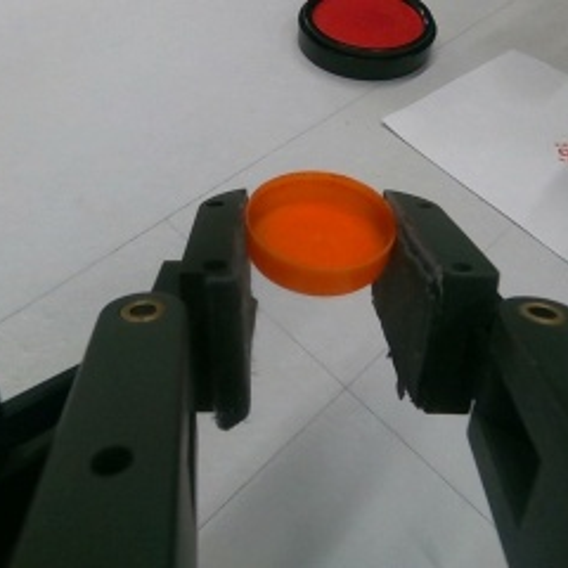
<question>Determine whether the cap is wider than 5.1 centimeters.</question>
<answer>No.</answer>
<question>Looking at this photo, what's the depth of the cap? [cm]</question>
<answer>Around 8.7 centimeters.</answer>
